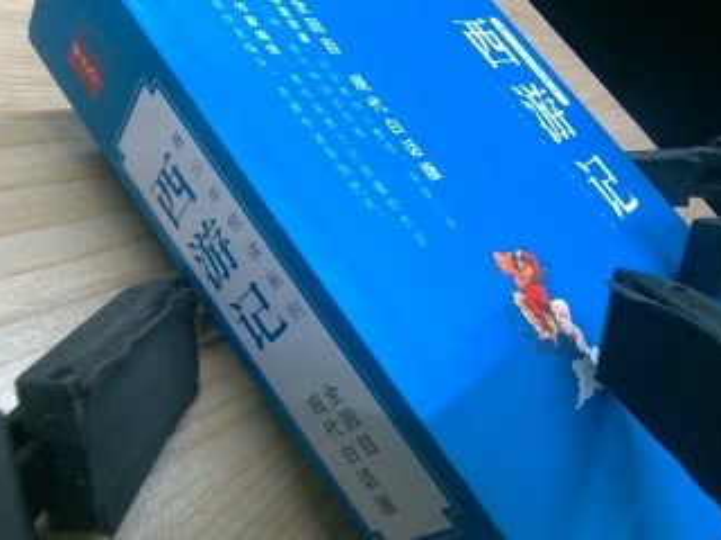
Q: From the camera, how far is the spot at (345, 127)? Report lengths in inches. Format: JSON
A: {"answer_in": 3.5}
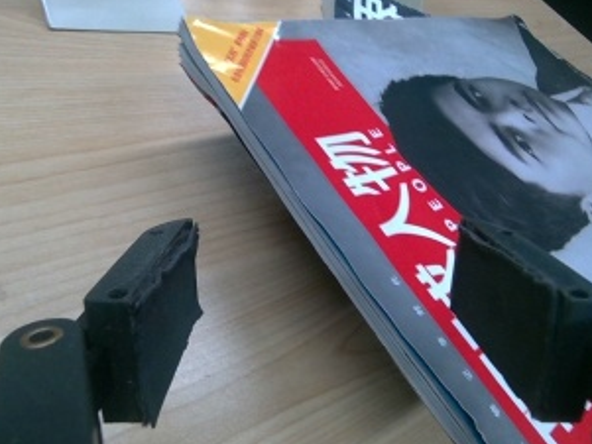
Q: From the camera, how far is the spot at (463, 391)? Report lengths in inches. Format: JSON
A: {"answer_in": 4.7}
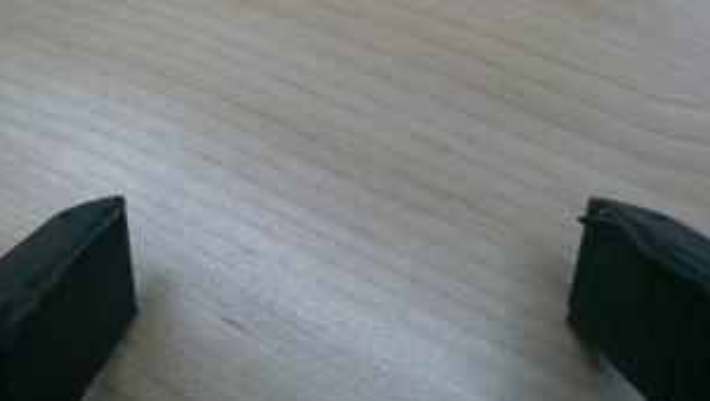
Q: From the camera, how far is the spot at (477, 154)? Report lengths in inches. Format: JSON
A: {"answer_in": 4.7}
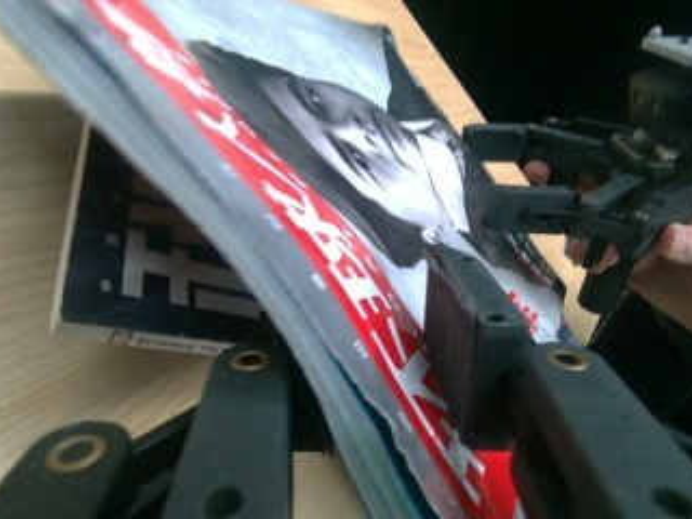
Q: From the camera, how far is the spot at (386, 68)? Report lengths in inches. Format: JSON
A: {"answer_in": 10.4}
